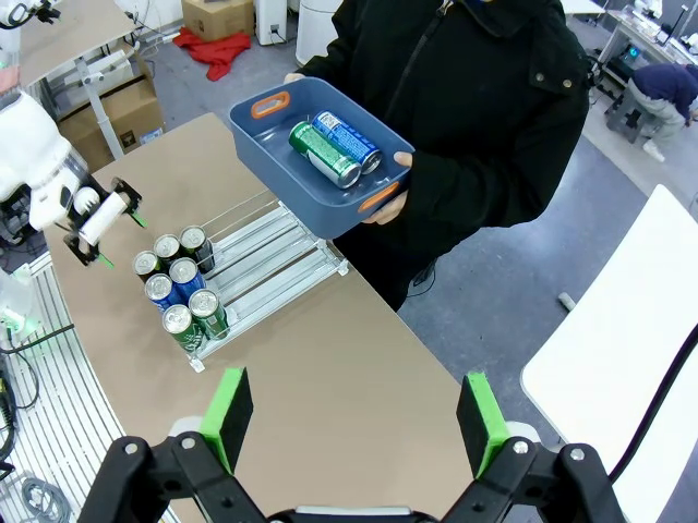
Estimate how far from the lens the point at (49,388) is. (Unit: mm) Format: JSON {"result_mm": 760}
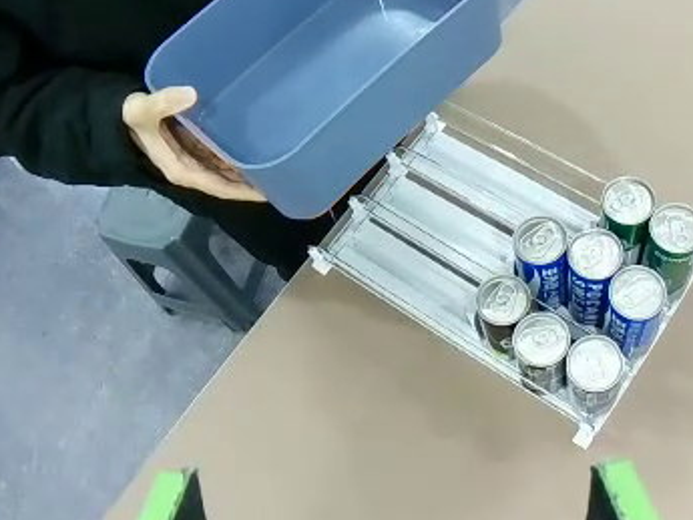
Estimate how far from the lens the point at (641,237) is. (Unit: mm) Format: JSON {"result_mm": 652}
